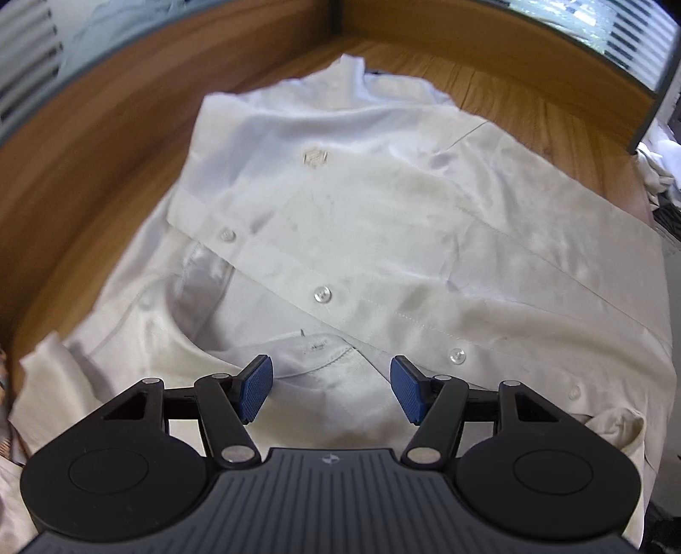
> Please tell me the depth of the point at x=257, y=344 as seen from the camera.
0.183 meters
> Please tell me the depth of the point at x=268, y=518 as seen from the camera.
0.044 meters
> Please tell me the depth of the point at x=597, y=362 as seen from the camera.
0.171 meters
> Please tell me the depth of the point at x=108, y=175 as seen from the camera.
0.255 meters
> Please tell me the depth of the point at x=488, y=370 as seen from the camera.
0.175 meters
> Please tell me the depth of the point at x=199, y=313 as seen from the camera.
0.185 meters
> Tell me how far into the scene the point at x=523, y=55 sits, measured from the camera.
0.334 meters
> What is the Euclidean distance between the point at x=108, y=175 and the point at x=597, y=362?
0.470 meters
